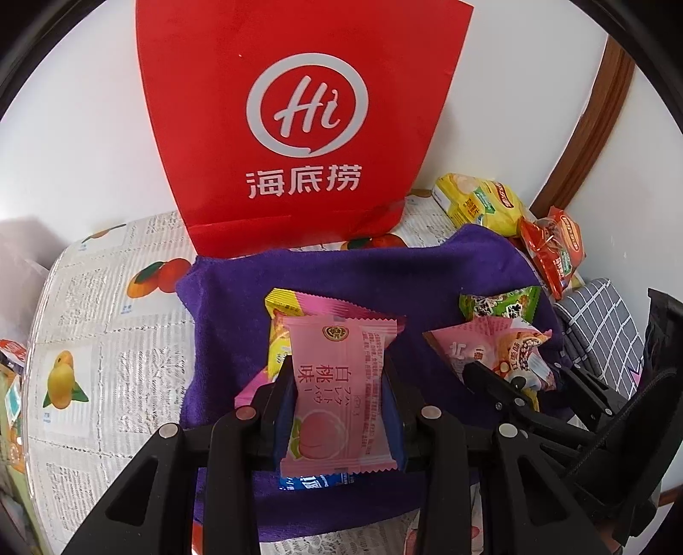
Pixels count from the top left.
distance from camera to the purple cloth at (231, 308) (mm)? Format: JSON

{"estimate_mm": 202}

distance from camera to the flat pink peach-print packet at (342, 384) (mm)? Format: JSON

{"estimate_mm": 107}

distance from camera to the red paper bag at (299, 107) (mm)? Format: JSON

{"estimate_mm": 141}

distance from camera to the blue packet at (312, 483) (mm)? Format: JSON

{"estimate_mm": 140}

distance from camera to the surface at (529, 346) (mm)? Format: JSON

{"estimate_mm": 139}

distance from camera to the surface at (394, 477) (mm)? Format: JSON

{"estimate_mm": 155}

